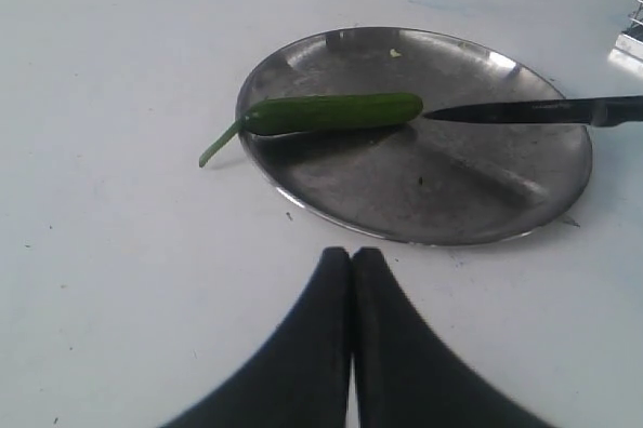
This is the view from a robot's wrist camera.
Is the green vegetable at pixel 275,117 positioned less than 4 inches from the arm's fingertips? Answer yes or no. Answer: no
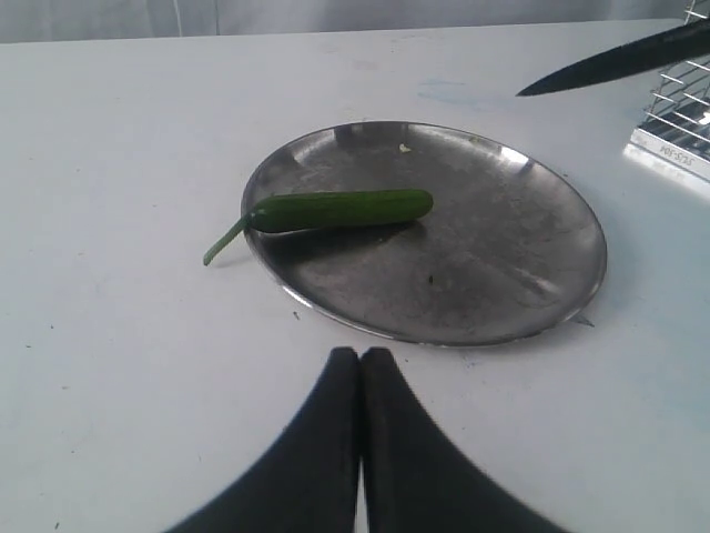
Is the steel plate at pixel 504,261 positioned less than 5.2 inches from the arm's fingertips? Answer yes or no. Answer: no
